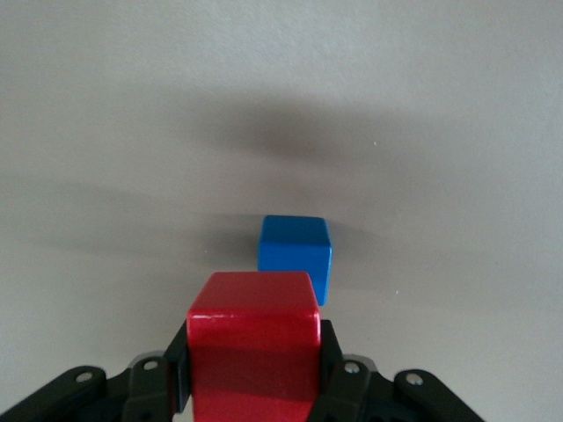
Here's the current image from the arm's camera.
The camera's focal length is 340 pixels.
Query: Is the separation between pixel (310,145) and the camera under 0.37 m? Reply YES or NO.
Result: YES.
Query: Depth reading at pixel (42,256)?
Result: 0.29 m.
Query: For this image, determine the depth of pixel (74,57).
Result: 0.23 m.
